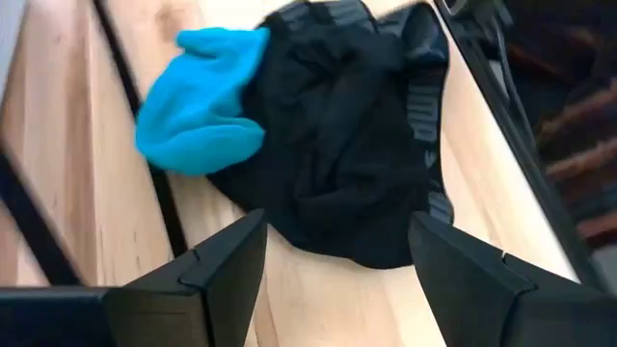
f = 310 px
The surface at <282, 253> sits 20.7 centimeters from the camera.
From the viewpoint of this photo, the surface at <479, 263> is 6.8 centimeters away.
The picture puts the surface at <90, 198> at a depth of 20.4 centimeters.
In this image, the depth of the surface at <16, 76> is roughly 22.9 centimeters.
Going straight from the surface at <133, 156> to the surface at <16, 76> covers 11.1 centimeters.
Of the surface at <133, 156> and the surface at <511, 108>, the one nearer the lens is the surface at <133, 156>.
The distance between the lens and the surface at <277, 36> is 22.9 centimeters.
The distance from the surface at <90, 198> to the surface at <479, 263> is 22.8 centimeters.
